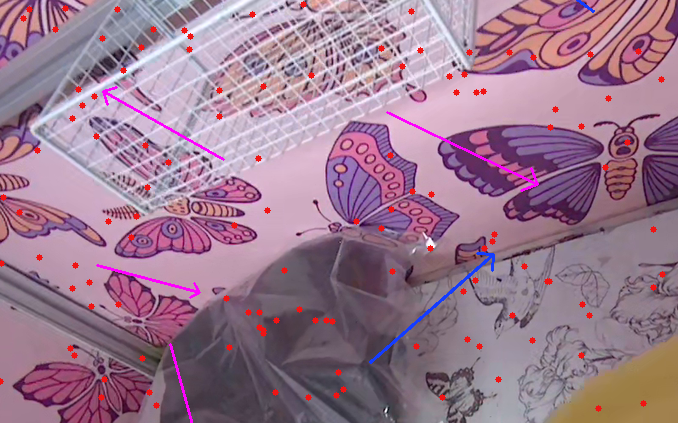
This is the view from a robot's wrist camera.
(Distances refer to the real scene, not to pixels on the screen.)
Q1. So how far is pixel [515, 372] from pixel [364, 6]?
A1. 35 cm

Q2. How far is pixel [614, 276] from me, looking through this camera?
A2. 54 cm

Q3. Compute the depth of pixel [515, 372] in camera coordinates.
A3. 55 cm

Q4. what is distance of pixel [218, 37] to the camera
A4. 57 cm

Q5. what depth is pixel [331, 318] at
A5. 62 cm

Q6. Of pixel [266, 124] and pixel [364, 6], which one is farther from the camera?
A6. pixel [266, 124]

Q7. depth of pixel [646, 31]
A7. 46 cm

